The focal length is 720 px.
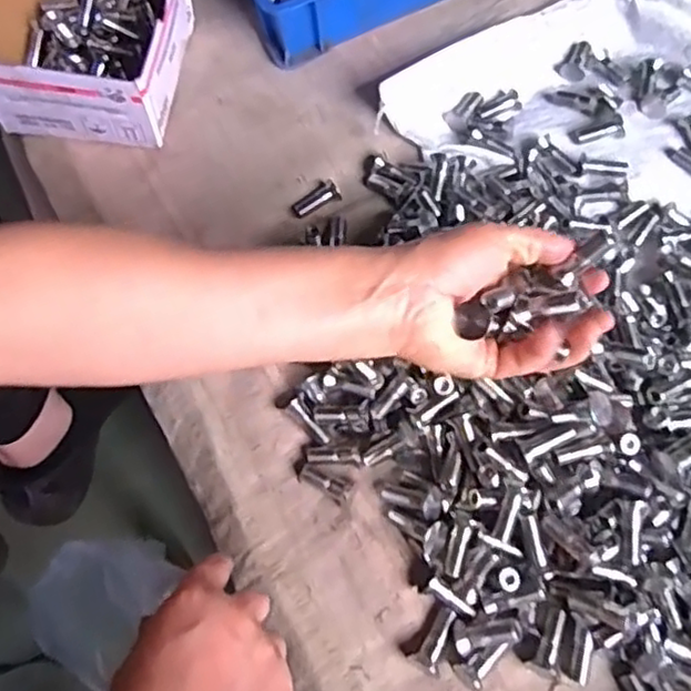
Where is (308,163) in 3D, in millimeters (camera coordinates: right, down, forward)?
(-29, -142, 546)

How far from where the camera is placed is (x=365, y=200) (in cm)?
54.1

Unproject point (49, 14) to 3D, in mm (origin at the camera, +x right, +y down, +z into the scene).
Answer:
(-235, -262, 535)

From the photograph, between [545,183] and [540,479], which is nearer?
[540,479]

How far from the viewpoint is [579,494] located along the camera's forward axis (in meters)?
0.44

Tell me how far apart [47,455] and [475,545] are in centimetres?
43.6

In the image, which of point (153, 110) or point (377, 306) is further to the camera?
point (153, 110)

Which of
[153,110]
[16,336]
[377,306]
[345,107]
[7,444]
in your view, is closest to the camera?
[16,336]

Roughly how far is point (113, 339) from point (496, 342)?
0.19 metres

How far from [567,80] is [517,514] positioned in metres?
0.36

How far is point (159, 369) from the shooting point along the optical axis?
346 millimetres

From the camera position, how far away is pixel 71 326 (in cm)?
31.6

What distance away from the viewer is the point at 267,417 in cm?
47.8

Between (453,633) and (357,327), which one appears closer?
(357,327)

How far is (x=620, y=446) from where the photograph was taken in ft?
1.45

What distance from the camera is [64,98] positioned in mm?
494

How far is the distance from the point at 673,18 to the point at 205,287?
0.49 meters

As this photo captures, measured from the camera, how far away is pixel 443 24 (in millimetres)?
602

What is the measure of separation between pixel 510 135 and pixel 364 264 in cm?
26.5

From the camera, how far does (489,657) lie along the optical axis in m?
0.43

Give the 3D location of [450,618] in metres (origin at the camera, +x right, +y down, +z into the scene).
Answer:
(0.060, 0.154, 0.436)

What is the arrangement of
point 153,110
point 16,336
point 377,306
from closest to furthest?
point 16,336 → point 377,306 → point 153,110

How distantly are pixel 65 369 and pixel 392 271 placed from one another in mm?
162
